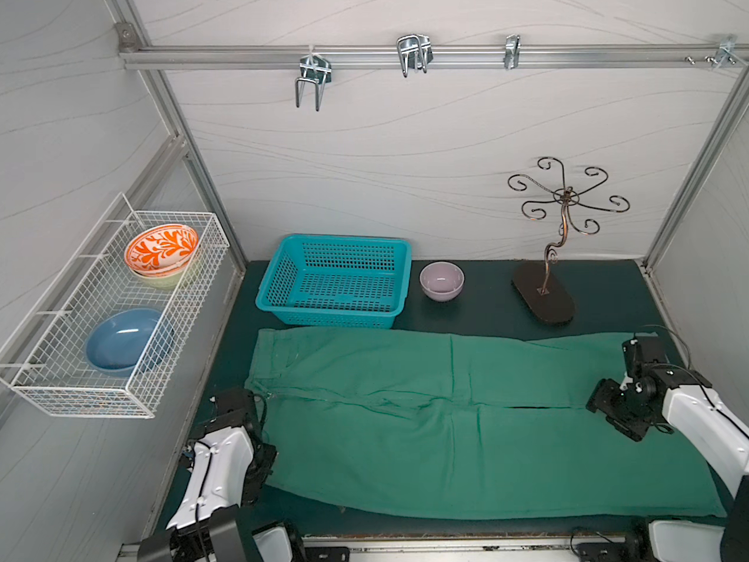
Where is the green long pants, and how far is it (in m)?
(382, 423), 0.917 m
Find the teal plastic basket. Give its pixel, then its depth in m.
(310, 280), 1.191 m
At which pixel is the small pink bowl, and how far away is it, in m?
(438, 280), 1.145 m
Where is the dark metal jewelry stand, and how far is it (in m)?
(534, 281), 1.152 m
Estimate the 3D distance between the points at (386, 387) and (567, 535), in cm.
45.8
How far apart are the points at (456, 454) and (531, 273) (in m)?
0.49
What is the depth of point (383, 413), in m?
0.93
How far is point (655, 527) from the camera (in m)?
0.64
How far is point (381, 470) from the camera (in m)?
0.86
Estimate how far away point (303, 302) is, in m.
1.14
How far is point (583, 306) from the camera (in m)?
1.12
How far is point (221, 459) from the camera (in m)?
0.53
